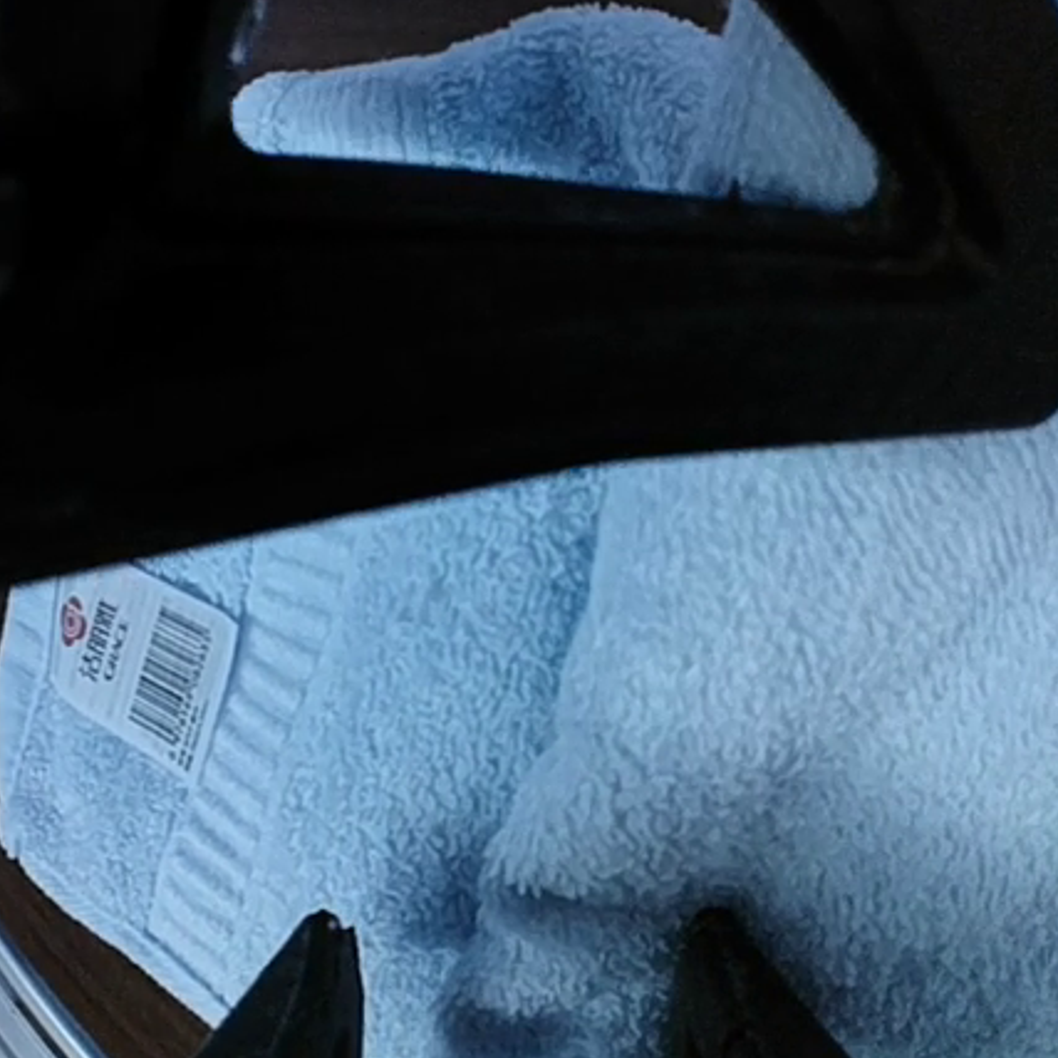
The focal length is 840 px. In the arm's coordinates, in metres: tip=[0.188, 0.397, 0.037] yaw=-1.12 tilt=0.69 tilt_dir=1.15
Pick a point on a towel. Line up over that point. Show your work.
Towel: at (895, 699)
Where the gripper would land: (516, 952)
Offset right in the picture ≈ 0.043 m
Offset up in the picture ≈ 0.034 m
Picture right, in the arm's axes = (cos(yaw), sin(yaw)) = (cos(-1.12), sin(-1.12)) = (0.436, -0.900)
Picture up, in the arm's axes = (-sin(yaw), cos(yaw)) = (0.900, 0.436)
Move = offset right × picture right + offset up × picture up = 0.043 × (0.436, -0.900) + 0.034 × (0.900, 0.436) = (0.049, -0.024) m
Target = tip + move = (0.188, 0.397) + (0.049, -0.024) = (0.237, 0.373) m
Distance to move = √(0.049² + (-0.024)²) = 0.055 m
Already lined up (within 0.02 m)? 0.055 ≥ 0.02, so no
